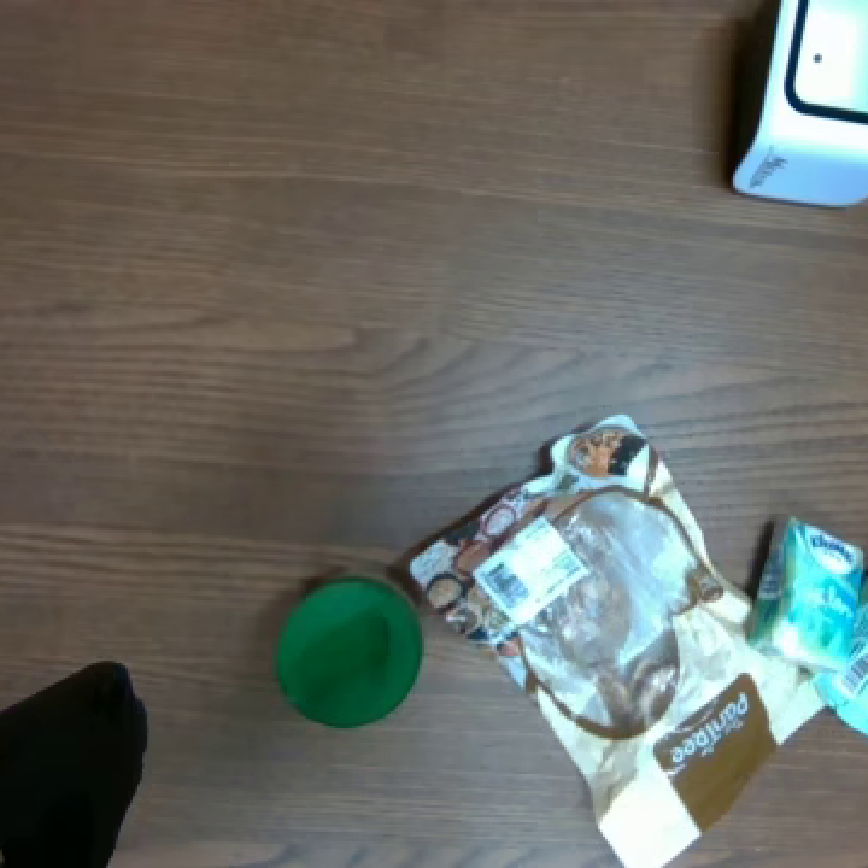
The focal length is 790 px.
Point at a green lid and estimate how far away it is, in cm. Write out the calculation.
Location: (353, 647)
Opposite edges: (316, 720), (384, 584)
Apparent span = √((384 − 316)² + (720 − 584)²) = 152 px
Actual span ≈ 6.7 cm
Distance = focal length × actual span / apparent span = 790 × 6.7 / 152 = 34.8 cm
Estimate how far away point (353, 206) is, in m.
0.46
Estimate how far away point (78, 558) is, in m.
0.42
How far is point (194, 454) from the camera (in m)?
0.43
